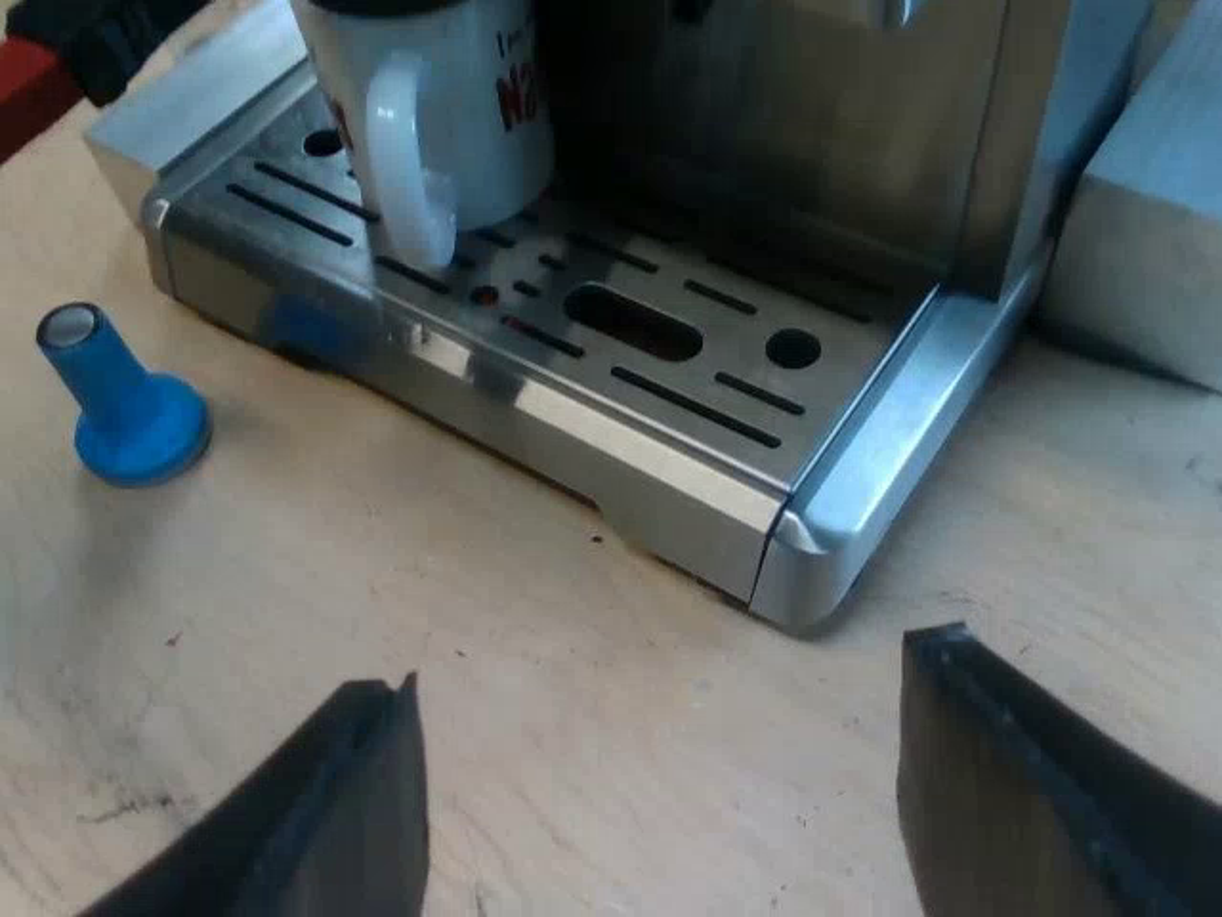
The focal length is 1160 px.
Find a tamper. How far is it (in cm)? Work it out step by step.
Pixel: (119, 402)
Endpoints: (36, 340), (186, 467)
Span in the image = √((186 − 36)² + (467 − 340)²) = 197 px
True span ≈ 7.2 cm
Depth = focal length × true span / span in the image = 1160 × 7.2 / 197 = 42.4 cm
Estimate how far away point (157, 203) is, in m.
0.474
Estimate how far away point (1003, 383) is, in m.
0.460
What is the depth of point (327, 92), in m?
0.413
